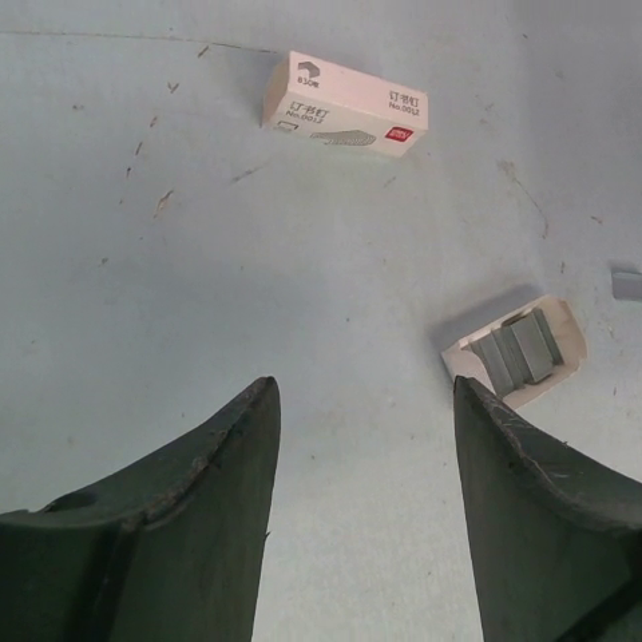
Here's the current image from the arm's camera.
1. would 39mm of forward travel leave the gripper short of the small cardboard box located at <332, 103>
Yes
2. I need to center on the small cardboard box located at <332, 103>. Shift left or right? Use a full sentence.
Measured against the claw, the small cardboard box located at <332, 103> lies left.
